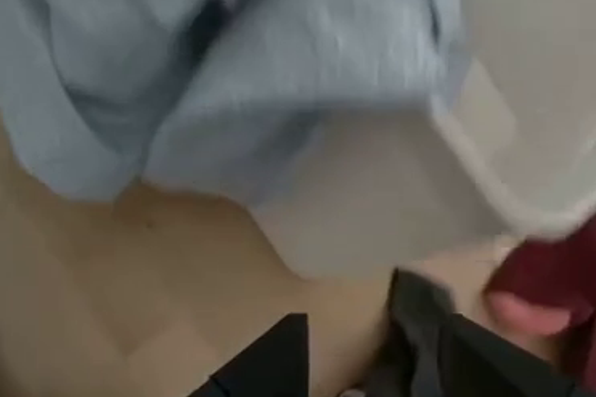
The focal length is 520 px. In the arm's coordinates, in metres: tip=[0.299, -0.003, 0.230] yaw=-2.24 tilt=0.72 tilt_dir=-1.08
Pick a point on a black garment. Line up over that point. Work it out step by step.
Black garment: at (400, 373)
Spot straight below the gripper: (216, 375)
Offset right in the picture ≈ 0.128 m
Offset up in the picture ≈ 0.003 m
Picture right, in the arm's axes = (cos(yaw), sin(yaw)) = (cos(-2.24), sin(-2.24)) = (-0.620, -0.784)
Picture up, in the arm's axes = (-sin(yaw), cos(yaw)) = (0.784, -0.620)
Move = offset right · picture right + offset up · picture up = 0.128 · (-0.620, -0.784) + 0.003 · (0.784, -0.620) = (-0.077, -0.102) m
Target = tip + move = (0.299, -0.003) + (-0.077, -0.102) = (0.222, -0.105) m
Distance to move = √((-0.077)² + (-0.102)²) = 0.128 m
Already lined up (within 0.02 m)? 0.128 ≥ 0.02, so no
